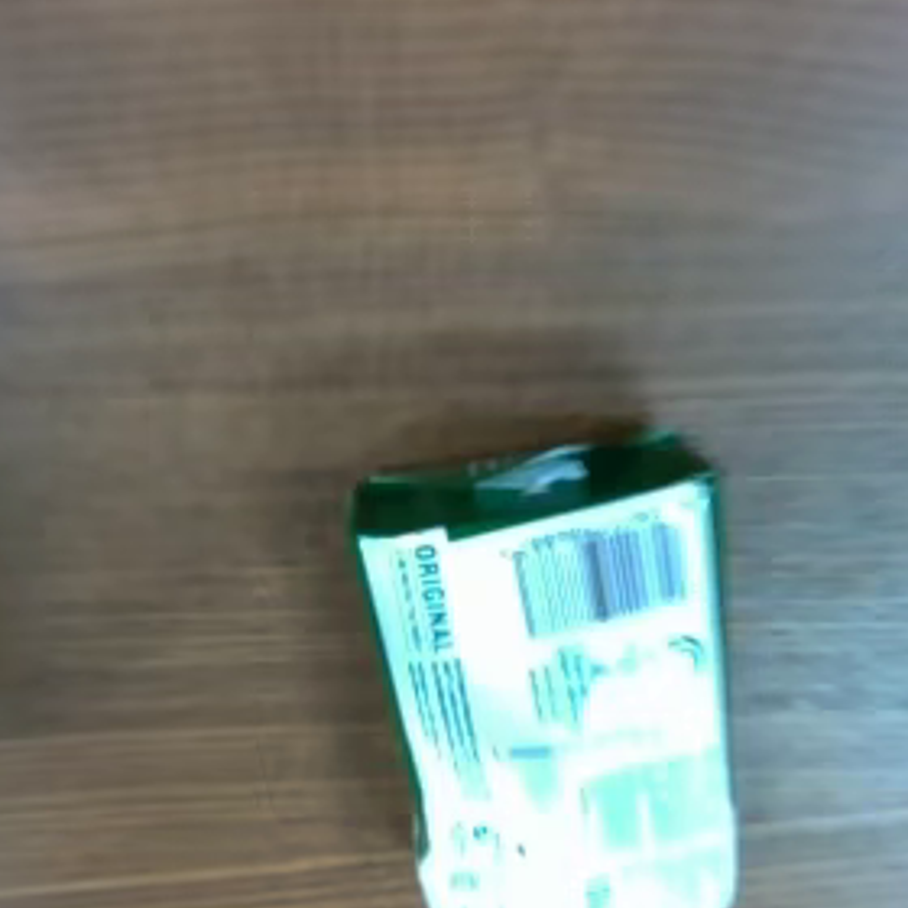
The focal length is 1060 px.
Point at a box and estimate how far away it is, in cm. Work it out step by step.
Position in the image: (536, 556)
Edge pixels: (396, 720), (723, 672)
Span in the image = √((723 − 396)² + (720 − 672)²) = 331 px
Real span ≈ 5.1 cm
Distance = focal length × real span / span in the image = 1060 × 5.1 / 331 = 16.3 cm
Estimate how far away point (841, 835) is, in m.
0.217
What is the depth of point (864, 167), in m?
0.160
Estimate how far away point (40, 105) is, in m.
0.146
